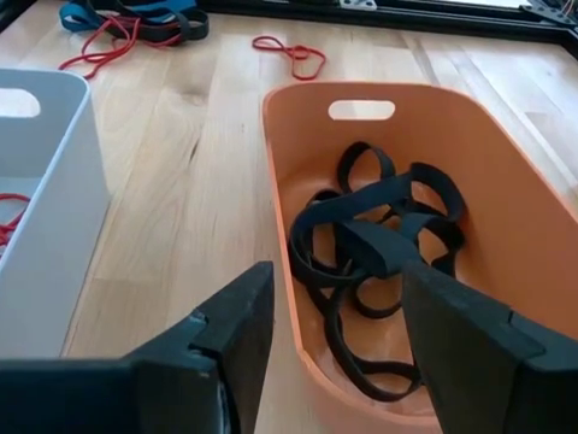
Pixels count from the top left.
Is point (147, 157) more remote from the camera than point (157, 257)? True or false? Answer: true
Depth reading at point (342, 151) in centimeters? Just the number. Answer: 28.8
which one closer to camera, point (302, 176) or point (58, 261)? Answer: point (58, 261)
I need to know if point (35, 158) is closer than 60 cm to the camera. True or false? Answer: true
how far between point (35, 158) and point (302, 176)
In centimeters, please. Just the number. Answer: 18.3
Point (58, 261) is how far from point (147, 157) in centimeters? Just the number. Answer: 13.9
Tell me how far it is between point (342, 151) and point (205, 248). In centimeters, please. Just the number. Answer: 12.1
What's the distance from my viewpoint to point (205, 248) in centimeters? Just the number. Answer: 25.2
